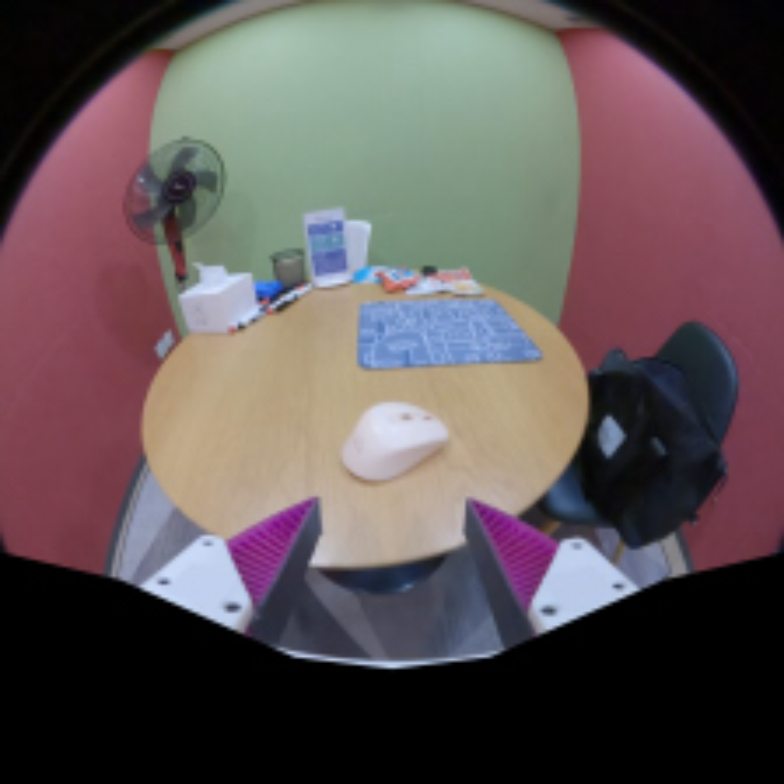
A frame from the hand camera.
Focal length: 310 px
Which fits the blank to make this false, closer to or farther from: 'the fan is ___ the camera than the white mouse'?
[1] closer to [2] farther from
1
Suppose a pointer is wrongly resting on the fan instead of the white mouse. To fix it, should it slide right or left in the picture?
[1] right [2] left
1
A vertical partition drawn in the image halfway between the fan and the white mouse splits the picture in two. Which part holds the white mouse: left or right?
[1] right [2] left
1
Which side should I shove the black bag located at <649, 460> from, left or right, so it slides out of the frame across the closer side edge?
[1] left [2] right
1
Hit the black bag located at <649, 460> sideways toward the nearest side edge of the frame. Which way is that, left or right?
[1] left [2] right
2
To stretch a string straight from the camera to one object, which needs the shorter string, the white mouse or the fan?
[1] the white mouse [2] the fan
1
